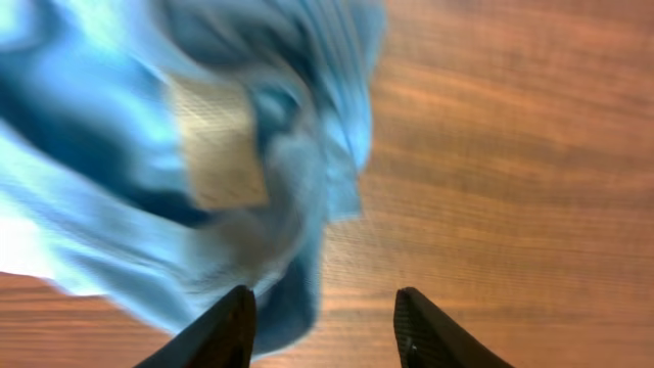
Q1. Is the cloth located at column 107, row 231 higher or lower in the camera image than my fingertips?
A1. higher

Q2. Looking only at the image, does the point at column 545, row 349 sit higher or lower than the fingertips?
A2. lower

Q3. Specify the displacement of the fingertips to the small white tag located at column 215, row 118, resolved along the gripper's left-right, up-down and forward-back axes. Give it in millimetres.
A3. 52 millimeters left / 34 millimeters up / 83 millimeters forward

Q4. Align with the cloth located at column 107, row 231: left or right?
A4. left

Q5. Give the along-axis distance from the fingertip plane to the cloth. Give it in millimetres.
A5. approximately 73 millimeters

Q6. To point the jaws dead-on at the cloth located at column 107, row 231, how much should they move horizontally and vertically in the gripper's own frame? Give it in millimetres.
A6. 114 millimeters left / 24 millimeters down

